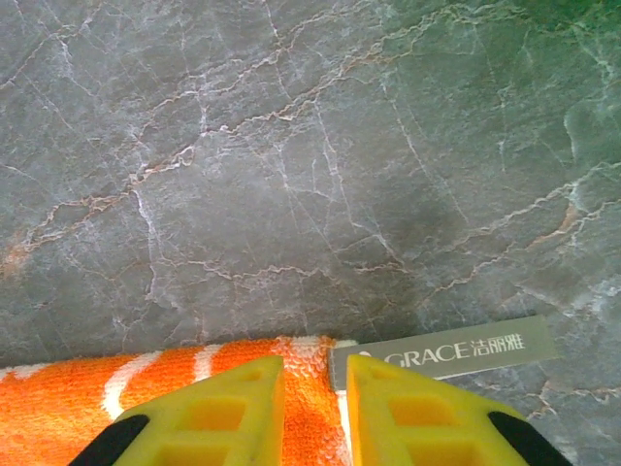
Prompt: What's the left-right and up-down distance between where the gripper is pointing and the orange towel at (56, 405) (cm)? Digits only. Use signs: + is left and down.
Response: [+9.0, +4.0]

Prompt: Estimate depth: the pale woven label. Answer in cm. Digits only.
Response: 11.3

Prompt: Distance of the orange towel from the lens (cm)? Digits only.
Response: 13.1

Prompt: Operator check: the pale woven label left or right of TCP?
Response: right

